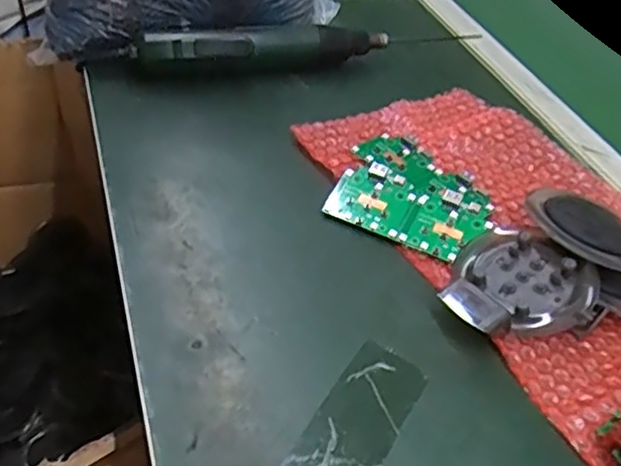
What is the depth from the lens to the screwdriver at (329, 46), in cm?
61.5
